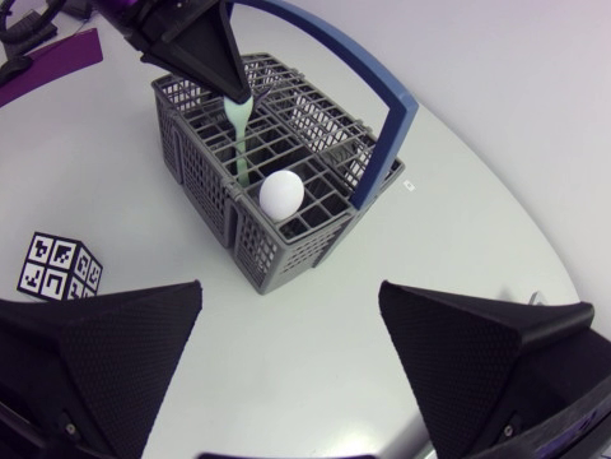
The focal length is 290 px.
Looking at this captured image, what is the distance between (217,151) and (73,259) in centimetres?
15.6

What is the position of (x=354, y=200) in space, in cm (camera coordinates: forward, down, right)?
(20.7, -2.1, 3.5)

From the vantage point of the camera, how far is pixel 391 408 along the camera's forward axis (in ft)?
0.825

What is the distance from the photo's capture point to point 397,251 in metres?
0.353

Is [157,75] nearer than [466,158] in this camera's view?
Yes

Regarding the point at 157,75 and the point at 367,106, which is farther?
the point at 367,106

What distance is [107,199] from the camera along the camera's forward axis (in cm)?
28.1

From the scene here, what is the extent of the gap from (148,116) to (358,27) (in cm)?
55.9

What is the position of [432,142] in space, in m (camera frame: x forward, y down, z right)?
(0.508, -0.167, 0.248)

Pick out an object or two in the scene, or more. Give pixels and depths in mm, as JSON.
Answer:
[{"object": "white round-ended utensil", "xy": [281, 193], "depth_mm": 172}, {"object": "pale green utensil", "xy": [238, 128], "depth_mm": 205}]

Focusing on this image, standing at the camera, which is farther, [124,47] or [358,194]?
[124,47]

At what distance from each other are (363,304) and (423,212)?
0.181 metres

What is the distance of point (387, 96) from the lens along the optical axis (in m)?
0.146

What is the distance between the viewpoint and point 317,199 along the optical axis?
0.720ft

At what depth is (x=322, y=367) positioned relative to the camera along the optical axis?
10.22 inches

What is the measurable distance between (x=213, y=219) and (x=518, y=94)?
0.595m

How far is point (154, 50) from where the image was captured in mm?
131

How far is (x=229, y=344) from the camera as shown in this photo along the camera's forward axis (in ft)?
0.815
